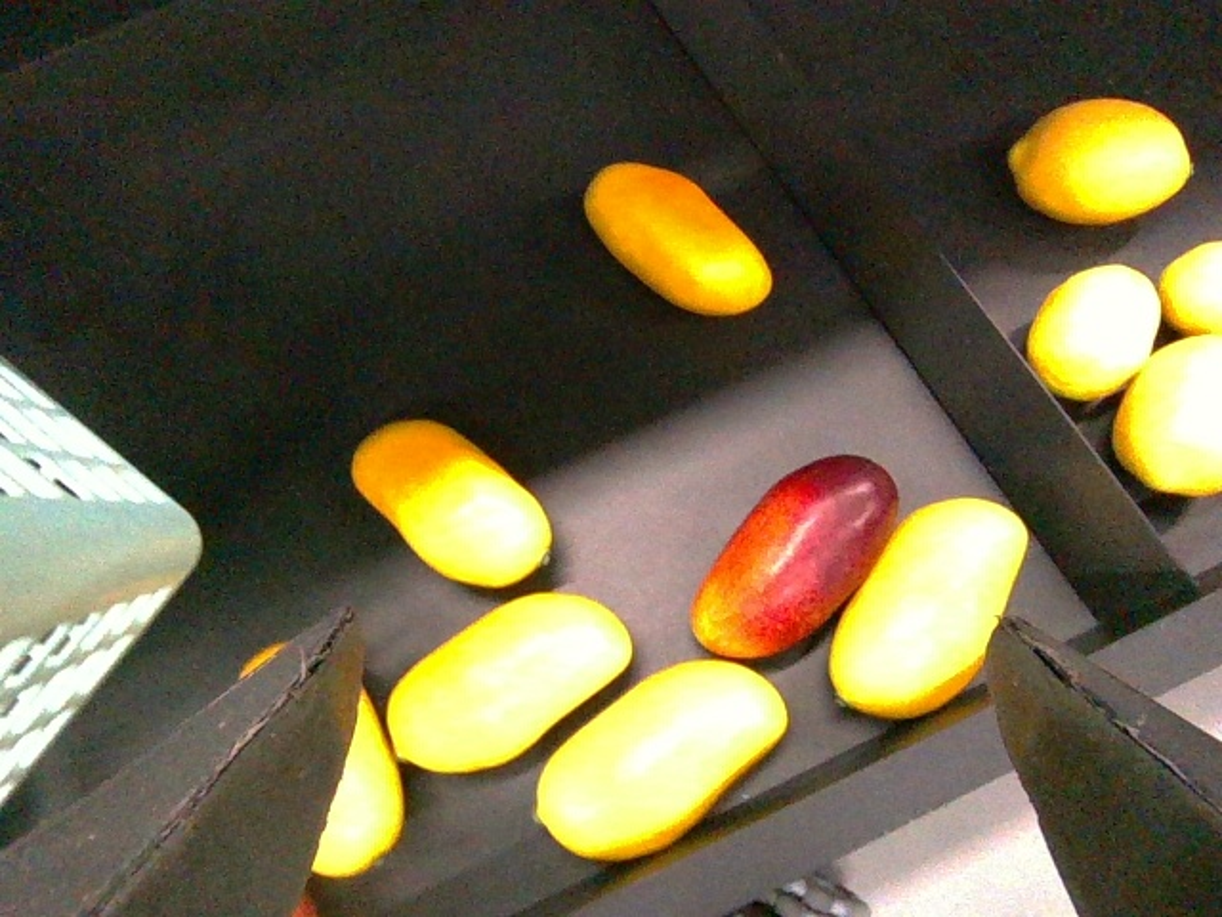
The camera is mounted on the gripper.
1. If you listed the objects in the order a Hebrew reader scans a line, which comes first, the mango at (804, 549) or the lemon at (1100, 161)?
The lemon.
2. From the camera's angle, does the mango head right if it's pushed away from the lemon?
No.
